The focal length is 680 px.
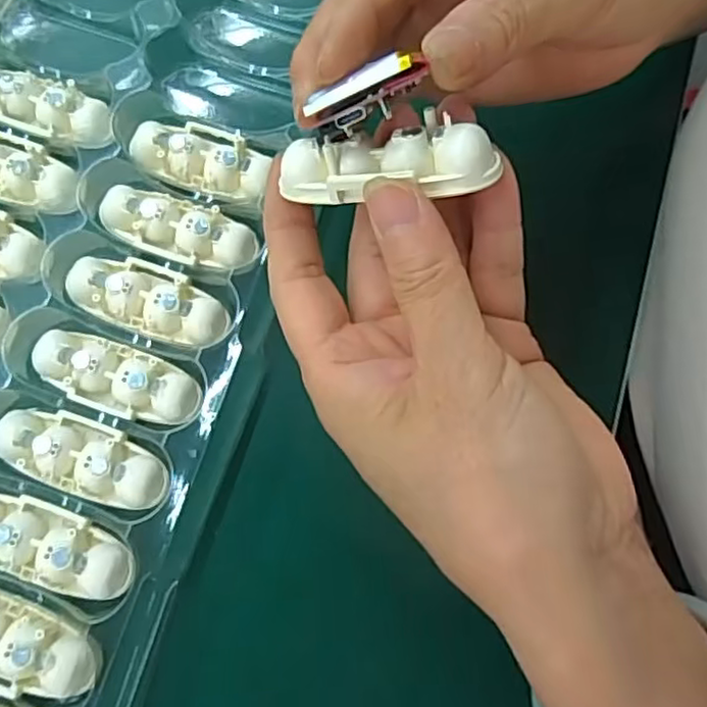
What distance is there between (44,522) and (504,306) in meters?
0.17

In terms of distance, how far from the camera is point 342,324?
208 mm

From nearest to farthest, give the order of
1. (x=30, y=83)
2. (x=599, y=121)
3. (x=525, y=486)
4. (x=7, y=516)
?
(x=525, y=486) < (x=7, y=516) < (x=30, y=83) < (x=599, y=121)

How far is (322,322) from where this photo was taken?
205 mm

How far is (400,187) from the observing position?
0.588ft

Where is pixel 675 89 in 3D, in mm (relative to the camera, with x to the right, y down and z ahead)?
(130, -109, 284)

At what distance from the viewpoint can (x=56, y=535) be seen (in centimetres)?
22.9

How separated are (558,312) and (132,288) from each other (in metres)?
0.19

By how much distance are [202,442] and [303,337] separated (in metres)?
0.08

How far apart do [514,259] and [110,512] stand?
161 mm

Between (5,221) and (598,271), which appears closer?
(5,221)

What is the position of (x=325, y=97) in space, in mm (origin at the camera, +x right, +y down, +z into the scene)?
(-8, -71, 182)

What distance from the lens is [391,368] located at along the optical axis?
19.3 cm

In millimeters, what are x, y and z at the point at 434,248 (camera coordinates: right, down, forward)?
(20, -28, 180)

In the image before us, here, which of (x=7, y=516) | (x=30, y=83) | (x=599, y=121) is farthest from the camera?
(x=599, y=121)

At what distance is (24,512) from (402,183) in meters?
0.17

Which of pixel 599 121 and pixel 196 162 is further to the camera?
pixel 599 121

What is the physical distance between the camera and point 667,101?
286 millimetres

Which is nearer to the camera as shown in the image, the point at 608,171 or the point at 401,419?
the point at 401,419

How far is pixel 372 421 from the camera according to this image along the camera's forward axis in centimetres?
18.5

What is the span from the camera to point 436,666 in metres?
0.27

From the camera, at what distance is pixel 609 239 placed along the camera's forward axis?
312mm

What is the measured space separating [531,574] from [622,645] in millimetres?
33
